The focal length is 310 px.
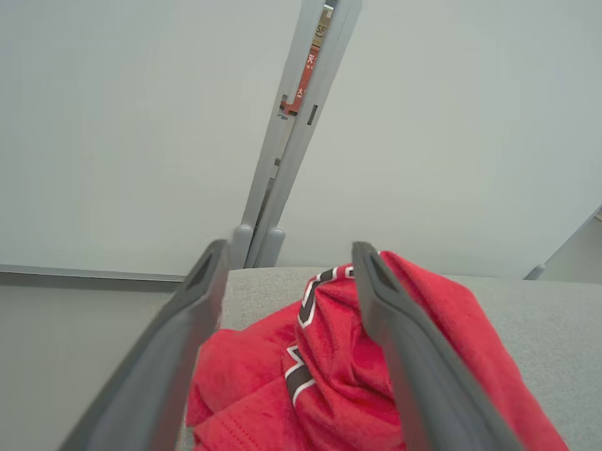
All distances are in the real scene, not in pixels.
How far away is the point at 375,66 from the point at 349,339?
474 mm

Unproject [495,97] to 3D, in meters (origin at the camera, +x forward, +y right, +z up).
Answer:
(0.602, 0.370, 0.245)

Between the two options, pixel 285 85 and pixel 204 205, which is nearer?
pixel 285 85

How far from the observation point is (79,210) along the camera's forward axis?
0.510 m

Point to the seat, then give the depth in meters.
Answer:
(569, 326), 0.458 meters

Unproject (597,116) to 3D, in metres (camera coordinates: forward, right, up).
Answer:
(0.703, 0.666, 0.245)

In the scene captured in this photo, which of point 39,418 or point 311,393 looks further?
point 39,418

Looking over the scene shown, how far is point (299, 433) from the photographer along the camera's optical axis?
0.549 ft

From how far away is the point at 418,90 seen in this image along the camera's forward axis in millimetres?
553

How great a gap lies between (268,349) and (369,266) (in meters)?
0.137

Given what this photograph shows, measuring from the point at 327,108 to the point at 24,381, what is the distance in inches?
26.89

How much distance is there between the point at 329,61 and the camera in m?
0.487

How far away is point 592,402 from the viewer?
1.131ft

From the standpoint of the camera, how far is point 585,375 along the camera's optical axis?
378mm

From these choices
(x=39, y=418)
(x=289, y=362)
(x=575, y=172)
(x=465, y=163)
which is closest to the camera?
(x=289, y=362)

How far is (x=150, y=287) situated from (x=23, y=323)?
0.797 ft

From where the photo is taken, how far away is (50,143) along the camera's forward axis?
43.5 centimetres

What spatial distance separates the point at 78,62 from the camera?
388 millimetres

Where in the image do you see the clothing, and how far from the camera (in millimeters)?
(350, 375), 168 millimeters
